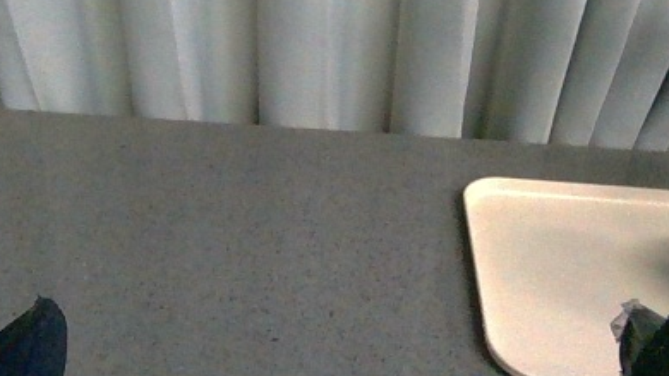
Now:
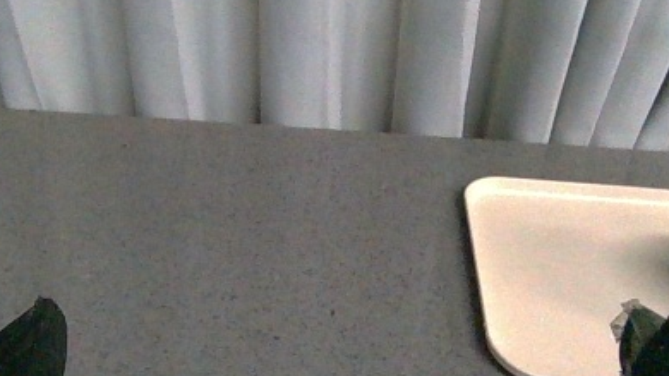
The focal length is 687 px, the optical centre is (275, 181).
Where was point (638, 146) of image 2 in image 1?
[638, 147]
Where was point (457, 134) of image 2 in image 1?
[456, 135]
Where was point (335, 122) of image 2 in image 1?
[333, 123]
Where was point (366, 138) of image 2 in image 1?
[364, 138]
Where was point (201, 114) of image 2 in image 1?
[199, 115]
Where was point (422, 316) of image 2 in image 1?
[421, 318]
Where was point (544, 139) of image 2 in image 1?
[543, 140]
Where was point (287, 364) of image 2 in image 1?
[285, 366]
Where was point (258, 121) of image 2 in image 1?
[256, 121]
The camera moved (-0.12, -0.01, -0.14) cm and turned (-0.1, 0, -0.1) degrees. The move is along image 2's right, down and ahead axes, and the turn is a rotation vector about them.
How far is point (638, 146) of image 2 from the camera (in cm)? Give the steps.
In image 1: (638, 147)
Lens distortion: small
With the camera's turn undone = (638, 147) rotated by (0.1, 0, 0.1) degrees = (638, 146)
Shift in x = 638 − 638 = 0 px, too small to triangulate
Estimated depth ≈ 67.2 cm
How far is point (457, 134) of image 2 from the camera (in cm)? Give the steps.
In image 1: (456, 135)
Lens distortion: small
With the camera's turn undone = (456, 135) rotated by (0.1, 0, 0.1) degrees = (456, 134)
Shift in x = 456 − 457 = -1 px, too small to triangulate
Estimated depth ≈ 68.3 cm
